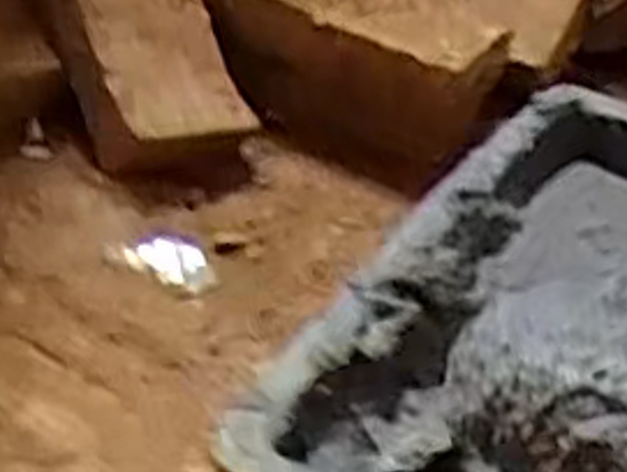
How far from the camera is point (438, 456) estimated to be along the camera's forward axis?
0.655 m

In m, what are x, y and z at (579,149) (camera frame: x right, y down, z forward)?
(0.174, -0.057, 0.885)

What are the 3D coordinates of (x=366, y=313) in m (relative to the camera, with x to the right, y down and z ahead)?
(0.028, 0.041, 0.702)

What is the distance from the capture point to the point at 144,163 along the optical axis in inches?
37.95

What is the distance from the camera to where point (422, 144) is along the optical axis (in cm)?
105.7

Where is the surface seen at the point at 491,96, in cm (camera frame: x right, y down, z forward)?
(14.1, -11.1, 106.6)

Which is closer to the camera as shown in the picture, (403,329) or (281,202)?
(403,329)

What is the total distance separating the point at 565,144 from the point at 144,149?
0.297 metres

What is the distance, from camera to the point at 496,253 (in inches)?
31.66

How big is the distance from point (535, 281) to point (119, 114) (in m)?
0.334

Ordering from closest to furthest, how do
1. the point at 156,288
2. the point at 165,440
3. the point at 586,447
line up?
the point at 586,447, the point at 165,440, the point at 156,288

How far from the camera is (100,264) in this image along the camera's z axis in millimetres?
898

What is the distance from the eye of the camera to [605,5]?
1130 mm

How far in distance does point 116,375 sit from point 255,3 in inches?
13.15

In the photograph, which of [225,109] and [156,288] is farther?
[225,109]

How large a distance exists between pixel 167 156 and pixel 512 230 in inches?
10.90

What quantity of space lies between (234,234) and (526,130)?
22.0 cm

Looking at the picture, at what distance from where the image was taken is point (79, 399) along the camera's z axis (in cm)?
80.4

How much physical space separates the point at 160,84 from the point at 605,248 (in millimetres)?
343

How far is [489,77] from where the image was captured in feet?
3.423

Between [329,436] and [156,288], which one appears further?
[156,288]

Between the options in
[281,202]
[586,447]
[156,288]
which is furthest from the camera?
[281,202]

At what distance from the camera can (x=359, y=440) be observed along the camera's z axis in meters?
0.679
